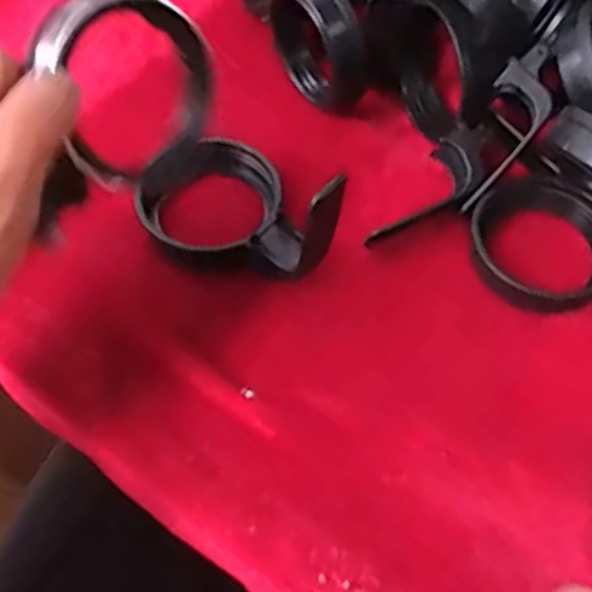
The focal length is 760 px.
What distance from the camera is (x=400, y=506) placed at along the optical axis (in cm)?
31.0

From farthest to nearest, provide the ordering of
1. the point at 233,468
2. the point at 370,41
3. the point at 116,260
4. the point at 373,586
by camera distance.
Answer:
the point at 370,41
the point at 116,260
the point at 233,468
the point at 373,586

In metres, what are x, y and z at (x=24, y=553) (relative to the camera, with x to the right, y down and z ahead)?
(-0.137, 0.131, 0.384)

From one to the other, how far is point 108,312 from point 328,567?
0.492 feet

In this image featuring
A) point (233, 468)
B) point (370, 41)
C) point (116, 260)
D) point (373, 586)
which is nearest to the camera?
point (373, 586)

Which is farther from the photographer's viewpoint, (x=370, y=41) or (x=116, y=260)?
(x=370, y=41)

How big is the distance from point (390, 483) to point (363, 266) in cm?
10.7

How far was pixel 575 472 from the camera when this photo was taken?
321mm

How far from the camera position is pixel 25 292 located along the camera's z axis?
35.2 cm

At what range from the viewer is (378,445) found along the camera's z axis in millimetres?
324

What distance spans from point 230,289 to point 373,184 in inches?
4.09

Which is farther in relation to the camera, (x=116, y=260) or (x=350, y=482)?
(x=116, y=260)

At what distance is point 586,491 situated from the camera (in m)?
0.32

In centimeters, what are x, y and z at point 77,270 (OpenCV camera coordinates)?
(-10.1, -1.2, 35.7)

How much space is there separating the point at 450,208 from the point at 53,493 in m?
0.25

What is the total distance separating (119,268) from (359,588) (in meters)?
0.18

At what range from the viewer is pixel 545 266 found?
389 millimetres

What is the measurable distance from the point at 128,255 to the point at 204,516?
127 mm

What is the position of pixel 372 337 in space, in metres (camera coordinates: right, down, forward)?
(0.035, 0.019, 0.350)

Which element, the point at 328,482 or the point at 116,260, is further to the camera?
the point at 116,260

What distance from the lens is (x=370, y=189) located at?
1.336ft

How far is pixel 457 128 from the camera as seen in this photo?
15.22 inches

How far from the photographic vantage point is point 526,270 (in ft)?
1.28
